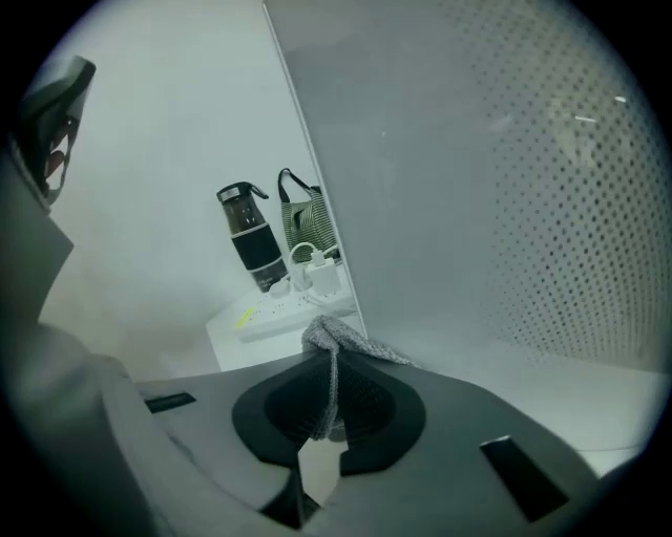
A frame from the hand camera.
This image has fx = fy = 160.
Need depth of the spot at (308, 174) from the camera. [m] 0.618 m.
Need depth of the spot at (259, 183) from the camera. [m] 0.482 m.
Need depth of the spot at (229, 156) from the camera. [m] 0.393 m.
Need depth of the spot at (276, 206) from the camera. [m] 0.539 m.
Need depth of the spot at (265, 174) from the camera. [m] 0.490 m.
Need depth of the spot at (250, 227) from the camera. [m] 0.374 m.
